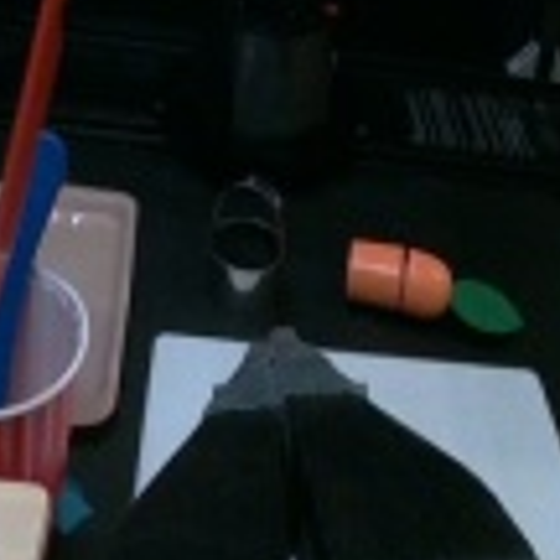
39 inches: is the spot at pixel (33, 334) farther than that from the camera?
No.

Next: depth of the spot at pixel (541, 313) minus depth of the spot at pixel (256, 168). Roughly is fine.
-4 inches.

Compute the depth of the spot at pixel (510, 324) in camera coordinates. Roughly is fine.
25 inches.

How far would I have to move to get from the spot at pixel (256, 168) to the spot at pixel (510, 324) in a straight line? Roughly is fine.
11 inches.

